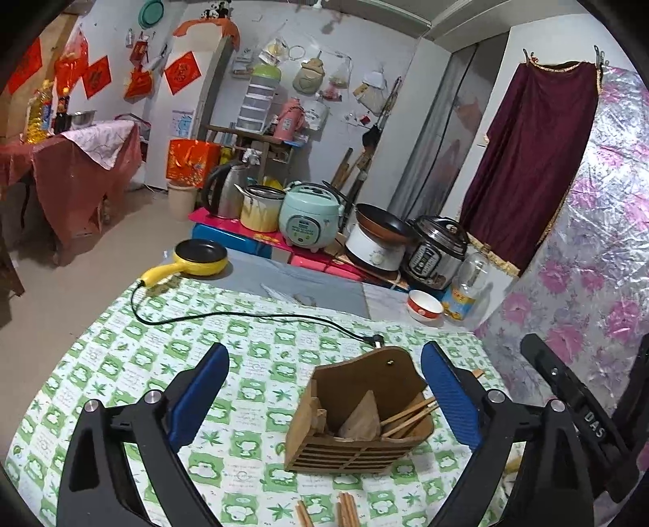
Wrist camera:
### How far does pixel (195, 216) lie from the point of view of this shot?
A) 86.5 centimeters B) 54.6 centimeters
A

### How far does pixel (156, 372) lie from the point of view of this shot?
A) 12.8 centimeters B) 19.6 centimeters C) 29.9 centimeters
C

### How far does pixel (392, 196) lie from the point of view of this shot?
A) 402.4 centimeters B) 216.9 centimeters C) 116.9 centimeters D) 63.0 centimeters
B

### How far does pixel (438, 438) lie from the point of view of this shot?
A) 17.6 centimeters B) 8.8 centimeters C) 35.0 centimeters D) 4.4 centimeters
C

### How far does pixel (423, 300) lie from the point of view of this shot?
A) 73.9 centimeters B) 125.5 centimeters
A

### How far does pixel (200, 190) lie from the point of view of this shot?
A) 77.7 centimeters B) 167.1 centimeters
B

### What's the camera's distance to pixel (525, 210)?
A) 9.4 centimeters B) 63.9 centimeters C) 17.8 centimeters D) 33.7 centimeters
B

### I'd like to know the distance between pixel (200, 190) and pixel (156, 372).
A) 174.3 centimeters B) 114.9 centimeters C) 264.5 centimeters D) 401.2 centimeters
A

